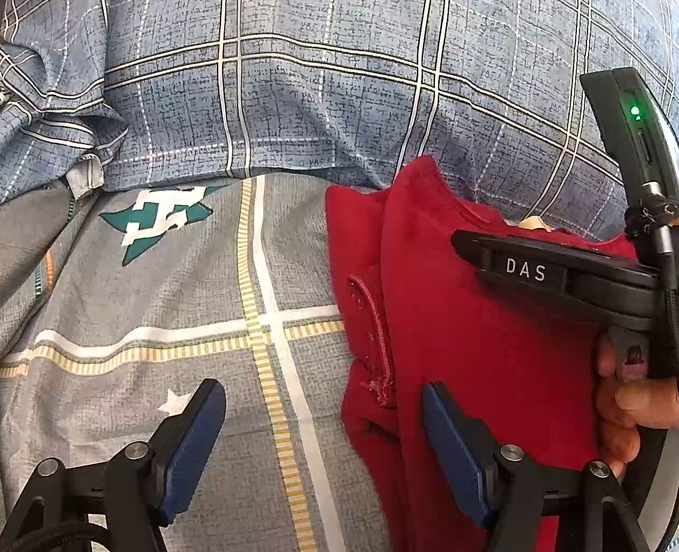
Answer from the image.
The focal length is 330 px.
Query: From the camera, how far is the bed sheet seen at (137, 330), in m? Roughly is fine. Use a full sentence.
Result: From the lens, the bed sheet seen at (137, 330) is about 0.14 m away.
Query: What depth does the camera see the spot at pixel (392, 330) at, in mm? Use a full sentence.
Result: The estimated depth of the spot at pixel (392, 330) from the camera is 125 mm.
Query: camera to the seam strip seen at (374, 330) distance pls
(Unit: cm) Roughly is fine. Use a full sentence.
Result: The depth of the seam strip seen at (374, 330) is 13 cm.
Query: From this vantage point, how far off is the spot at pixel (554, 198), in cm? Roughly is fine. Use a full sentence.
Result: The spot at pixel (554, 198) appears at a camera distance of 27 cm.
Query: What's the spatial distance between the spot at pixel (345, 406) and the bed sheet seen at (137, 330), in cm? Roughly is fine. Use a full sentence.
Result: A string stretched from the spot at pixel (345, 406) to the bed sheet seen at (137, 330) would measure 11 cm.
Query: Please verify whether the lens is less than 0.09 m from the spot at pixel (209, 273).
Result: No.
